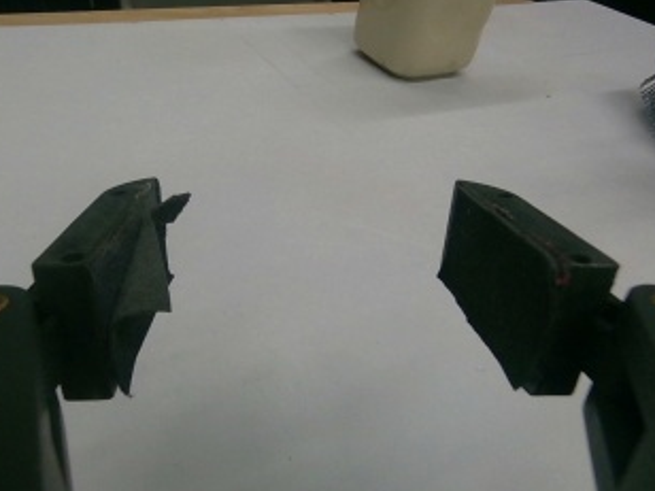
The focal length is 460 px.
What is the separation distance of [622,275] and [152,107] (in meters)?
0.269

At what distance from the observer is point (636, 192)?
0.949ft

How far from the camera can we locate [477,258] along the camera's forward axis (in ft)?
0.326

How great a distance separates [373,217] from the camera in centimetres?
22.8

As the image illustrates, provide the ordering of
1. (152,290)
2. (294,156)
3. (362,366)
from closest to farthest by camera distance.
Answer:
(152,290) < (362,366) < (294,156)

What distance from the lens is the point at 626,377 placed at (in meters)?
0.073

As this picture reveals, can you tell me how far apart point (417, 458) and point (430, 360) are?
0.038 m

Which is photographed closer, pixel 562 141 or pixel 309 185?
pixel 309 185

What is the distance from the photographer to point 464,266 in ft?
0.342

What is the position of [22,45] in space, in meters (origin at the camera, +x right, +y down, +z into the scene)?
(-0.224, -0.147, 0.316)

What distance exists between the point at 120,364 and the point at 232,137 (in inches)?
7.94

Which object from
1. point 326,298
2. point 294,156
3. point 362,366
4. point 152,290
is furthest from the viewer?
point 294,156

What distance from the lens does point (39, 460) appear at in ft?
0.156

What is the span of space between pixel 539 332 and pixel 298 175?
7.00 inches

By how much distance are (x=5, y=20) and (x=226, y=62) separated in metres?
0.233

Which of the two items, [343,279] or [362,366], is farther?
[343,279]

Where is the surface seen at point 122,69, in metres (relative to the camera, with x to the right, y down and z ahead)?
(-0.144, -0.124, 0.309)

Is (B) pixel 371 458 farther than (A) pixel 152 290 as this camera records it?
Yes

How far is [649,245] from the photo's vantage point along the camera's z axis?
250 millimetres

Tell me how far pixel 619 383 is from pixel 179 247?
16.0cm

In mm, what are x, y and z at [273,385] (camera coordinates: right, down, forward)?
(-18, 46, 152)

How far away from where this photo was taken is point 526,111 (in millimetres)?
355

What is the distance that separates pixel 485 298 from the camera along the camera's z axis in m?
0.098
